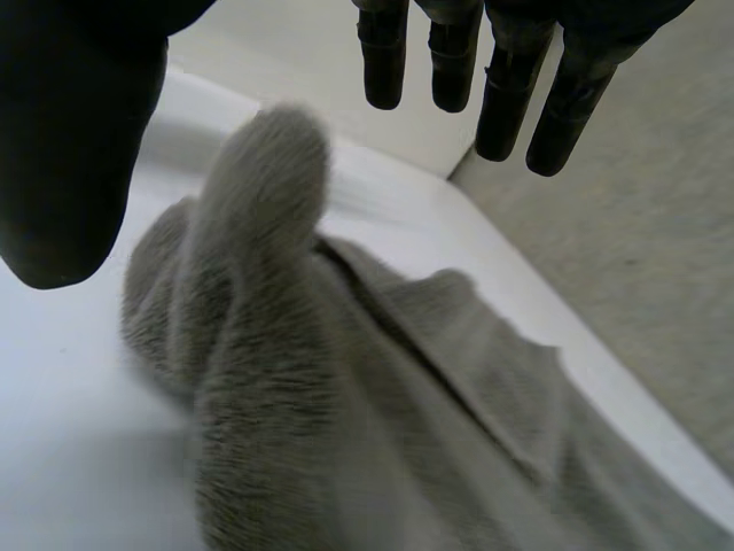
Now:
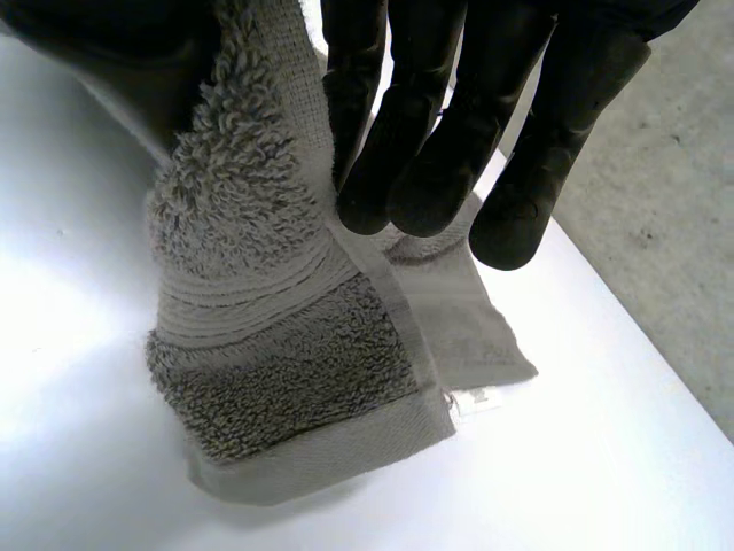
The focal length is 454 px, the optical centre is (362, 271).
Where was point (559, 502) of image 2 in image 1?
out of view
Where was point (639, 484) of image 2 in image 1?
out of view
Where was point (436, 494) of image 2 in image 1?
out of view
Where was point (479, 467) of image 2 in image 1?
out of view
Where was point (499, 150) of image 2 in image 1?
[695, 445]
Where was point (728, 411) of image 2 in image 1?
out of view
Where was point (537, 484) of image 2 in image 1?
out of view
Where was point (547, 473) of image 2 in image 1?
out of view
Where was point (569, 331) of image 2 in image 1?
out of view
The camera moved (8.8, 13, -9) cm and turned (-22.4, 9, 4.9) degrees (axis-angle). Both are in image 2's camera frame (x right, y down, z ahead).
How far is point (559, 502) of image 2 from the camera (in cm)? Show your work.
Same point in image 1: out of view, so can't triangulate
Estimated depth: about 31.9 cm
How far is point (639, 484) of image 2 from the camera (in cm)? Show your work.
Same point in image 1: out of view, so can't triangulate
Estimated depth: about 38.5 cm
